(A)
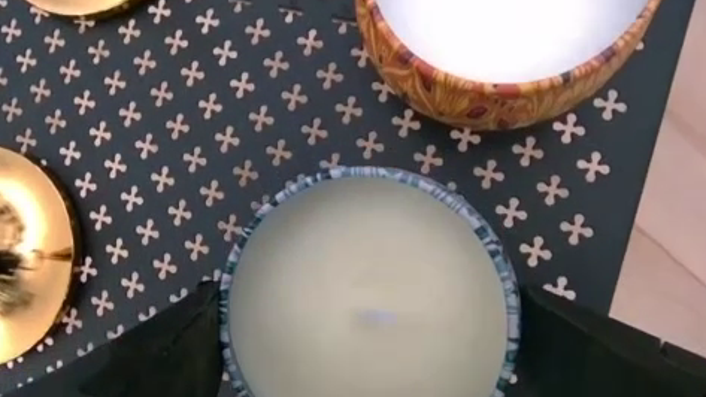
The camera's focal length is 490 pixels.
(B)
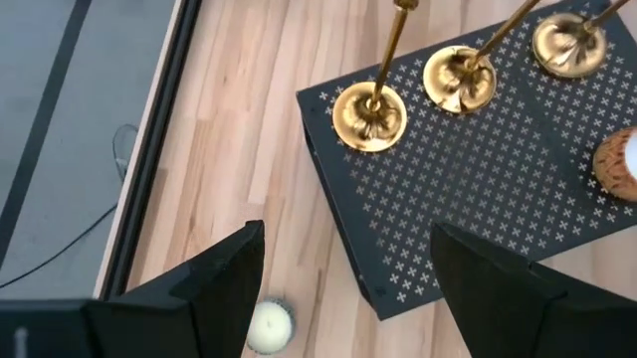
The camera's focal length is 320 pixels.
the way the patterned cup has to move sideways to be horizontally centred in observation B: left.
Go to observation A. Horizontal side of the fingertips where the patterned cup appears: right
